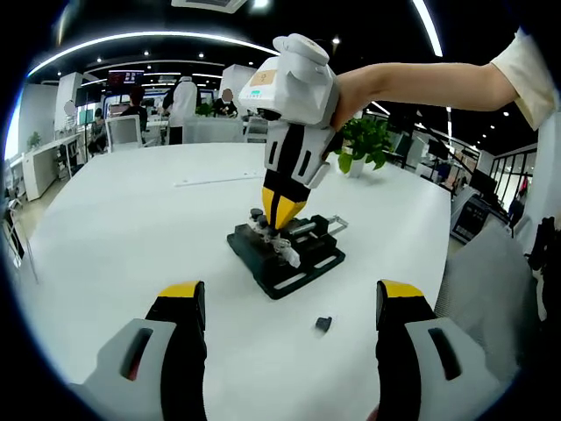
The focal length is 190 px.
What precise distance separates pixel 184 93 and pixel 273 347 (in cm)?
241.3

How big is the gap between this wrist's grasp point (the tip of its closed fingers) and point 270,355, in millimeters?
91

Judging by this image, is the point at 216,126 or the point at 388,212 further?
the point at 216,126

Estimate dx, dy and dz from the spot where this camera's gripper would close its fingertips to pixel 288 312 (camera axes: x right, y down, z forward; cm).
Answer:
(-0.1, 6.6, 7.2)

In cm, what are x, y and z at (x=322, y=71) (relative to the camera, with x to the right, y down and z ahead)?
(2.6, -9.8, 11.0)

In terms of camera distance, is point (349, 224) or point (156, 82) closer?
point (349, 224)

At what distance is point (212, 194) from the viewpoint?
43.2cm

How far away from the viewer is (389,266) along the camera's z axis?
0.946 feet

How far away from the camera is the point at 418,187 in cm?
104.3

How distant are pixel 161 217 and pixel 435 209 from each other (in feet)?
3.393

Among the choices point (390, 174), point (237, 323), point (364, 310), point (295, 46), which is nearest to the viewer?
point (295, 46)

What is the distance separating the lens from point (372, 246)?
0.341 m

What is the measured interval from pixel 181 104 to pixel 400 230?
2.336 meters

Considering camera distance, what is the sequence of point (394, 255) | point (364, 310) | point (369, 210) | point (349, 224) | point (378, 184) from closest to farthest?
point (364, 310) < point (394, 255) < point (349, 224) < point (369, 210) < point (378, 184)

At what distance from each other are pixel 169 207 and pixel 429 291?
21.02 inches

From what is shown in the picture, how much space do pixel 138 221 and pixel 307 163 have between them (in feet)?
1.063

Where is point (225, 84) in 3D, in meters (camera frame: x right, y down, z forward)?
(-1.575, -3.101, 3.899)

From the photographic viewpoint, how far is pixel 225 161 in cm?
70.1

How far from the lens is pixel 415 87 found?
140mm

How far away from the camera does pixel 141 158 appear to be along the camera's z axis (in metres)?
0.629

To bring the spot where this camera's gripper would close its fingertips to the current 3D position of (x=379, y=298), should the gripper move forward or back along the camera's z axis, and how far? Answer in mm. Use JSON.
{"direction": "back", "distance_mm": 23}

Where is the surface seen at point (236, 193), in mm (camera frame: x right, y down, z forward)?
(-128, -29, 461)

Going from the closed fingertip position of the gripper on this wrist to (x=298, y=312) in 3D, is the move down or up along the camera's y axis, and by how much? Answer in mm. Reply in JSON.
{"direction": "down", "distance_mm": 67}

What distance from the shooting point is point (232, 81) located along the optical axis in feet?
12.351

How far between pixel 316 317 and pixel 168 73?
6196mm

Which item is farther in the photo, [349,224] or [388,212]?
[388,212]

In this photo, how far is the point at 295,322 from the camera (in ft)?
0.581
